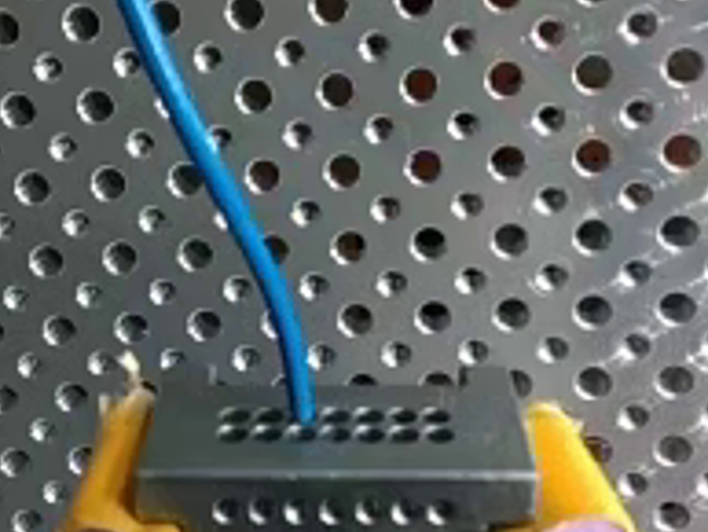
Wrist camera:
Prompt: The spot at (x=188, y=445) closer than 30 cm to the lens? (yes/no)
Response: Yes

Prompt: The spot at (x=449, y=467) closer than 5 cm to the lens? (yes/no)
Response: No

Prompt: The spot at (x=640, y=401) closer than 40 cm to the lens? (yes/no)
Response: Yes

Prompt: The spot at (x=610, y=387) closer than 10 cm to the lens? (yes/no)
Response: No

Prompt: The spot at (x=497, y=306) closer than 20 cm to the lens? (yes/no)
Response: No

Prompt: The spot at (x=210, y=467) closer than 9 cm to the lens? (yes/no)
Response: No

